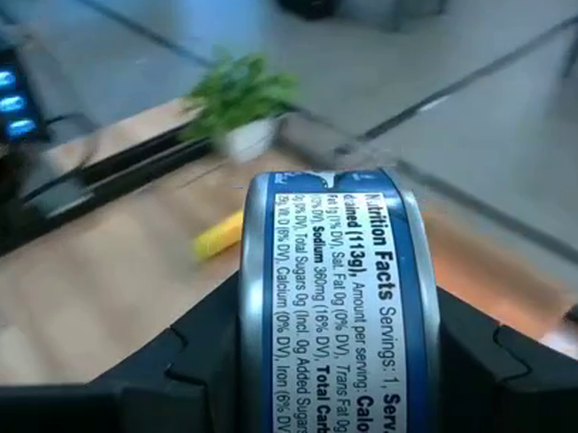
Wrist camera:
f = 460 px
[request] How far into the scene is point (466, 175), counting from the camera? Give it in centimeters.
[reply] The distance from the camera to point (466, 175) is 208.4 centimeters.
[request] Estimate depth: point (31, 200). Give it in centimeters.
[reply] The depth of point (31, 200) is 59.5 centimeters.
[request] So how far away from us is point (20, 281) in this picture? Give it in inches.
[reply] The estimated depth of point (20, 281) from the camera is 20.9 inches.
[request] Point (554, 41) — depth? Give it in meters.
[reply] From where the picture was taken, point (554, 41) is about 3.155 meters away.
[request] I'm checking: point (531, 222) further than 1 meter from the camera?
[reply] Yes.
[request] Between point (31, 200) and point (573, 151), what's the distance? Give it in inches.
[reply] The Euclidean distance from point (31, 200) to point (573, 151) measures 93.2 inches.
